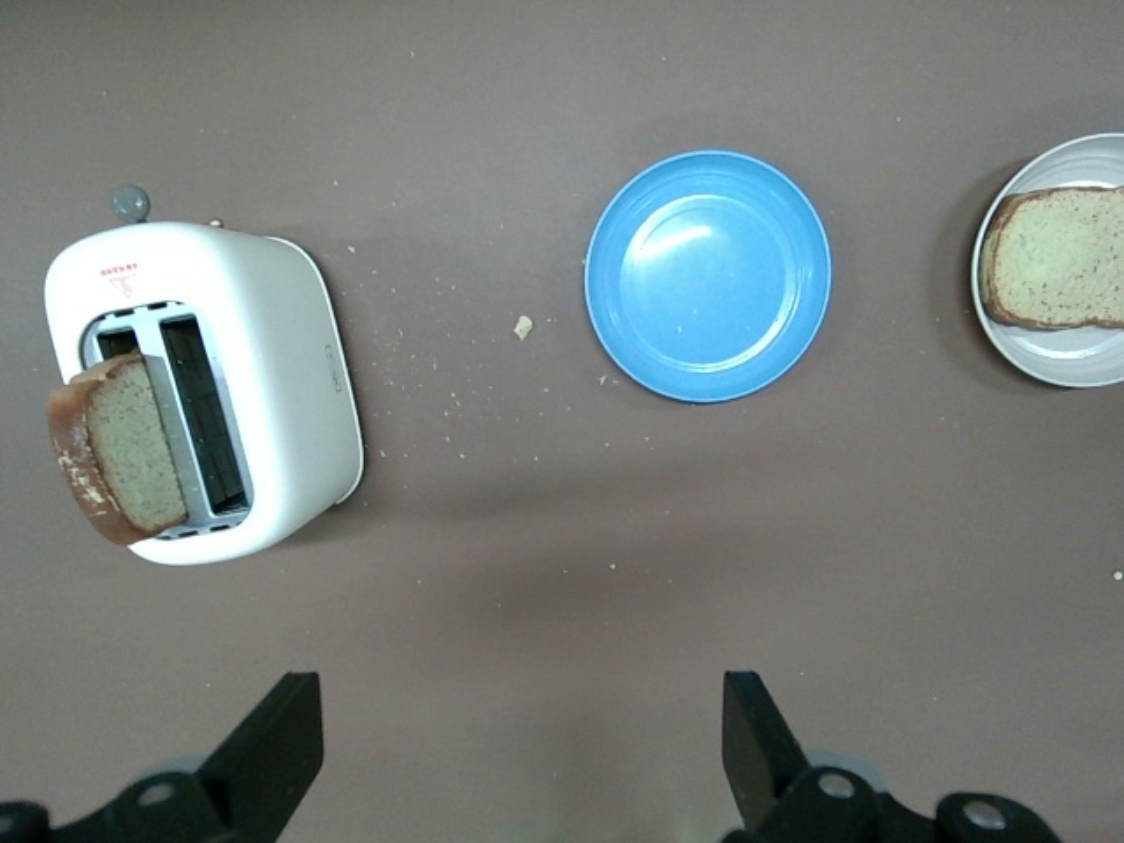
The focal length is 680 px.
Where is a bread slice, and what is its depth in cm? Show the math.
Pixel: (108, 429)
Opposite edges: (90, 369), (137, 540)
Span in the image = √((137 − 90)² + (540 − 369)²) = 177 px
Physical span ≈ 10.2 cm
Distance = focal length × physical span ÷ span in the image = 680 × 10.2 ÷ 177 = 39.2 cm
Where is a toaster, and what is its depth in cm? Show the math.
Pixel: (223, 308)
Opposite edges: (164, 222), (254, 553)
Span in the image = √((254 − 164)² + (553 − 222)²) = 343 px
Physical span ≈ 21.6 cm
Distance = focal length × physical span ÷ span in the image = 680 × 21.6 ÷ 343 = 42.8 cm
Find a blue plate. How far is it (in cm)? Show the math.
Pixel: (708, 262)
Opposite edges: (707, 151), (707, 401)
Span in the image = 401 − 151 = 250 px
Physical span ≈ 20.0 cm
Distance = focal length × physical span ÷ span in the image = 680 × 20.0 ÷ 250 = 54.4 cm
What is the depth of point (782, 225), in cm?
55.1
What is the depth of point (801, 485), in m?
0.600
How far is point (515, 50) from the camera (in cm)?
54.5
